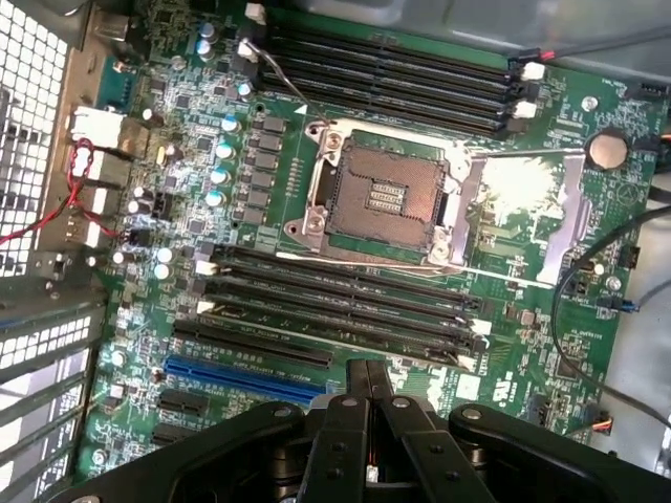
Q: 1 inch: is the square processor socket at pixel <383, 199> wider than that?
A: Yes
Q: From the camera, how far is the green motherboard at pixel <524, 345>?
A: Approximately 9.0 inches
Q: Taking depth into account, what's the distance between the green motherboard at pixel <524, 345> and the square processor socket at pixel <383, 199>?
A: Approximately 4.5 inches
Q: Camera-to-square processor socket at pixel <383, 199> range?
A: Approximately 9.0 inches
